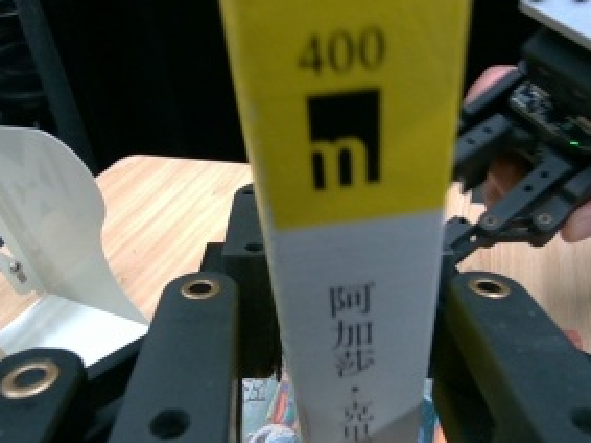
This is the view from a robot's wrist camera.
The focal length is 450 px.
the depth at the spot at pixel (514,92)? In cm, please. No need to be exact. The depth is 23cm.
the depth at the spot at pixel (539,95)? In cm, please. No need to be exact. Roughly 23cm from the viewpoint.
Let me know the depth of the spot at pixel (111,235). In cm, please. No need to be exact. Depth: 49cm.
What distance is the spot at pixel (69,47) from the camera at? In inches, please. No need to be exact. 49in or so.
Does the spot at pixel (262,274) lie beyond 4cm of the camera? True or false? True.
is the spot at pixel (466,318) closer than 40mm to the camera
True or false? False.
